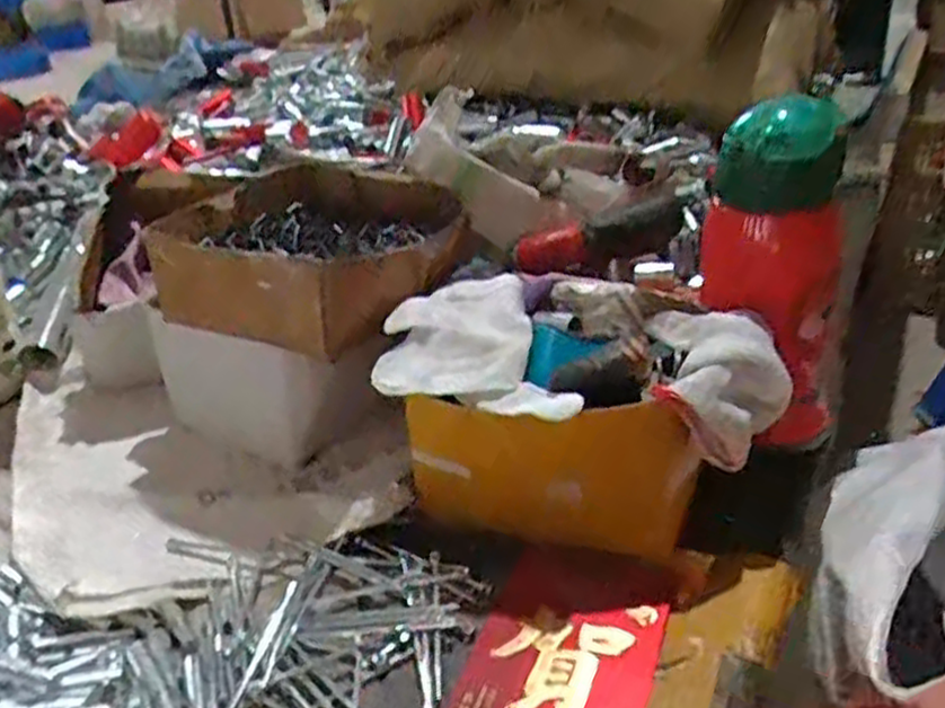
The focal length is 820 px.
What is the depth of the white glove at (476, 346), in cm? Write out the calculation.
Edges: (373, 367), (582, 402)
Real size: about 11.7 cm
Size in the image = sqrt((582 - 373)^2 + (402 - 367)^2) = 212 px
Depth = focal length * real size / size in the image = 820 * 11.7 / 212 = 45.3 cm
